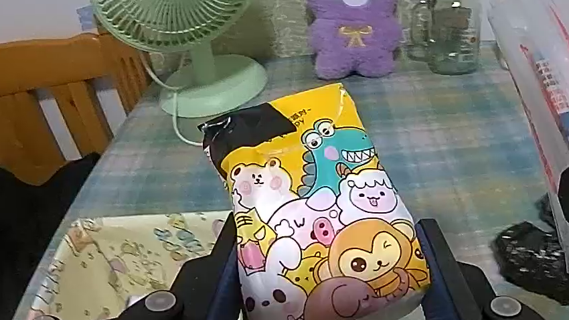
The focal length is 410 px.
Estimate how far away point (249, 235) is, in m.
0.100
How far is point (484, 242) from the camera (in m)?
0.334
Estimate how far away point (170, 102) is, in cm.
58.0
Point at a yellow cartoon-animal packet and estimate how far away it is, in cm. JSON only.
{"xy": [330, 250], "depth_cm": 9.8}
